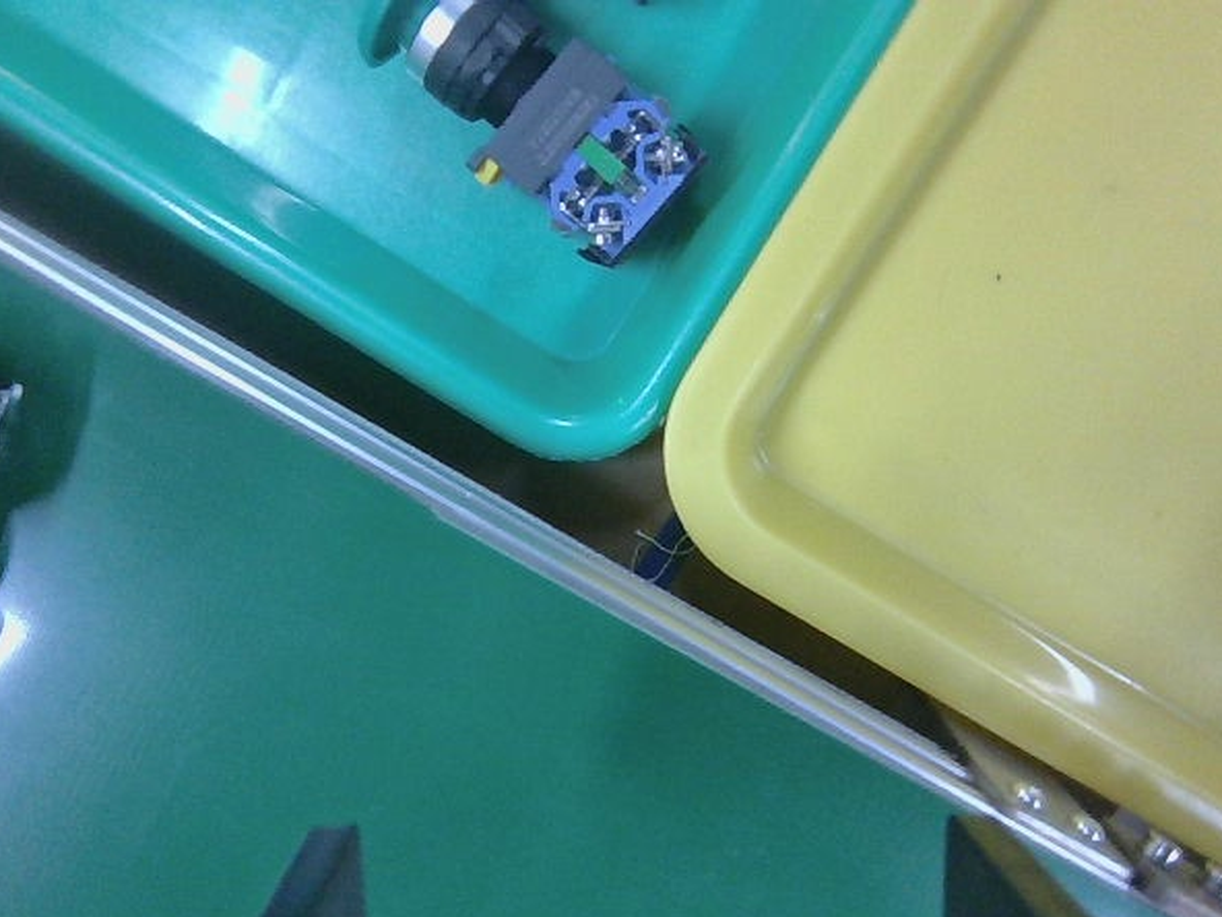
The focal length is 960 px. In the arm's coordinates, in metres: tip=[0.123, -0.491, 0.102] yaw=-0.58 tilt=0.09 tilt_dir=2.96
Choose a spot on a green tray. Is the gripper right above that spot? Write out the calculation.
Green tray: at (238, 122)
Spot straight below the gripper: (648, 756)
Offset right in the picture: about -0.102 m
Offset up in the picture: about 0.141 m
Picture right, in the arm's axes = (cos(yaw), sin(yaw)) = (cos(-0.58), sin(-0.58)) = (0.836, -0.548)
Picture up, in the arm's axes = (-sin(yaw), cos(yaw)) = (0.548, 0.836)
Move = offset right * picture right + offset up * picture up = -0.102 * (0.836, -0.548) + 0.141 * (0.548, 0.836) = (-0.008, 0.174) m
Target = tip + move = (0.123, -0.491) + (-0.008, 0.174) = (0.115, -0.317) m
Length of the move = sqrt((-0.008)^2 + 0.174^2) = 0.174 m
Lined up (within 0.02 m)? 0.174 >= 0.02, so no
